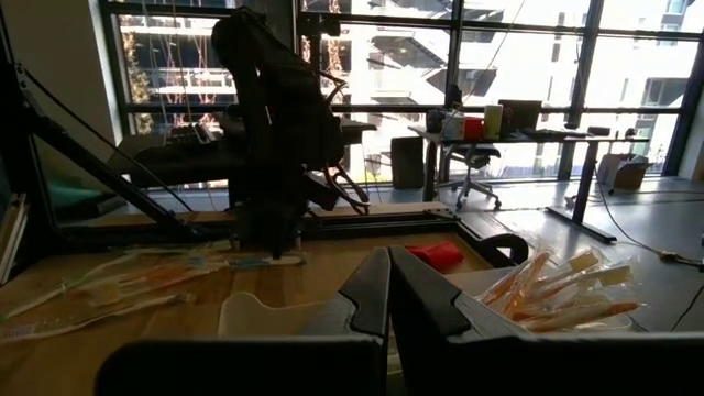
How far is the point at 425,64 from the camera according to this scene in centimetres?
344.8

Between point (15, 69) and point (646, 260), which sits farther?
point (646, 260)

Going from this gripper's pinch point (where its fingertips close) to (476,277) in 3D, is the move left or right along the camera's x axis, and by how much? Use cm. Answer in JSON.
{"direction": "right", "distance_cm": 13.1}

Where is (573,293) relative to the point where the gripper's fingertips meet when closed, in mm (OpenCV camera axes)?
(220, 86, 270)

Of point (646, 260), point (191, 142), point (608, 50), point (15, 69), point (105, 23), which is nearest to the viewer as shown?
point (15, 69)

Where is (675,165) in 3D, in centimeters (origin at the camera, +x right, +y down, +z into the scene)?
(375.7, -36.8, 416.9)

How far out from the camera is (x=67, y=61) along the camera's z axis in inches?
109.31

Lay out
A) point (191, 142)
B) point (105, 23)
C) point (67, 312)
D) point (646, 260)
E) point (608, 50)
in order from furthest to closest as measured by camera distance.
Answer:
point (608, 50)
point (105, 23)
point (646, 260)
point (191, 142)
point (67, 312)

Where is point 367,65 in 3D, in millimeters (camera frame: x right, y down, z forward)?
(80, -1247, 3369)

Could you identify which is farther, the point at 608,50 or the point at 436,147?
the point at 608,50

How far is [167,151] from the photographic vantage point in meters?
0.990

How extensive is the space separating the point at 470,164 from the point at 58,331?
10.767 ft

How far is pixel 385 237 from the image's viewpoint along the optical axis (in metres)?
0.689

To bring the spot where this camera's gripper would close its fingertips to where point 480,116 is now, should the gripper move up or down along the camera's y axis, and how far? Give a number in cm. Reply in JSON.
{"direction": "up", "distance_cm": 55.6}

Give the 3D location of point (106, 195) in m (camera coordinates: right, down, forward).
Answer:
(-2.188, -0.012, 3.032)

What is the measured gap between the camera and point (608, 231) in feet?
9.245

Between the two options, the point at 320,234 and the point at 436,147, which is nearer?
the point at 320,234

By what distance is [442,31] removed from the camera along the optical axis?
339.2cm

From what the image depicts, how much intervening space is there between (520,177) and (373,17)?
7.333 ft

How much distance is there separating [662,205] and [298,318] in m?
4.359

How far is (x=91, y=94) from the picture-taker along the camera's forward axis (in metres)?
2.875

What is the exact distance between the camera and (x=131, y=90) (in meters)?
3.142

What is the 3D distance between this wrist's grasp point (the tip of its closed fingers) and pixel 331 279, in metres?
0.441

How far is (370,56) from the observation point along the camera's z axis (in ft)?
10.993

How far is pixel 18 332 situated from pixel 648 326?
7.429ft

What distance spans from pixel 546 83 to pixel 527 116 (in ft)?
4.813

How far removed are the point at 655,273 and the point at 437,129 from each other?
5.407ft
